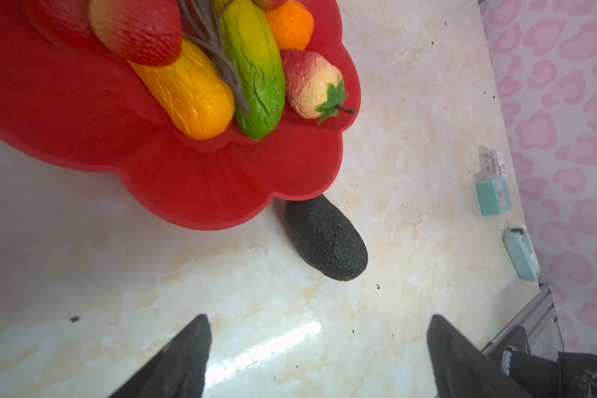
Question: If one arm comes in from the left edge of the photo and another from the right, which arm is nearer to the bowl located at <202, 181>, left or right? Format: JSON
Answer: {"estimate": "left"}

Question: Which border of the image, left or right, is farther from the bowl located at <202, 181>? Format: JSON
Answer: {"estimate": "right"}

